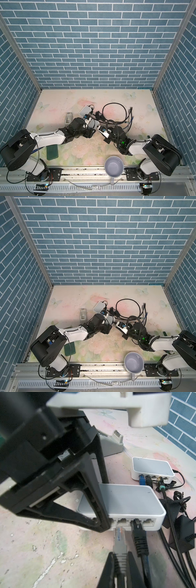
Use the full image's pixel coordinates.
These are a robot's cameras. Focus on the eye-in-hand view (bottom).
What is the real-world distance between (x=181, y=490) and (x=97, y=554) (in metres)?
0.269

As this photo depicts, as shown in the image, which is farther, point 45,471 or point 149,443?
point 149,443

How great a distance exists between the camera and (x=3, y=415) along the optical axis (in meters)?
0.084

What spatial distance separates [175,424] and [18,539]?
666 millimetres

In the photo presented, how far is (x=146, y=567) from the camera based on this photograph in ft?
0.278

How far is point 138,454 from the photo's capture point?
13.88 inches

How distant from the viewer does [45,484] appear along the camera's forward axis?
77 mm

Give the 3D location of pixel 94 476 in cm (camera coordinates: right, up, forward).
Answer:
(-0.2, 0.9, 8.7)

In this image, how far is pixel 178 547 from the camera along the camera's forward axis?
0.148 m

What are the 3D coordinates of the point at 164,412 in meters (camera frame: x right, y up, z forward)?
(0.053, 0.058, 0.082)

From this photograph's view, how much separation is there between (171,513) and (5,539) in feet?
0.842

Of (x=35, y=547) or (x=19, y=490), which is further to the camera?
(x=35, y=547)

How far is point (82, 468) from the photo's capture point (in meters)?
0.073

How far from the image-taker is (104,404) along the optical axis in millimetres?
82

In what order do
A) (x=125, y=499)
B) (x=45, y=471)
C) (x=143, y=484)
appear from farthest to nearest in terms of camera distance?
1. (x=143, y=484)
2. (x=125, y=499)
3. (x=45, y=471)

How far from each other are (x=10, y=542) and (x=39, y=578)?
6.0 centimetres

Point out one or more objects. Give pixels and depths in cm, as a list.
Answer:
- switch [121, 500]: 13.6 cm
- black plug [137, 527]: 11.0 cm

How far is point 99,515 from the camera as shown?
0.108 meters
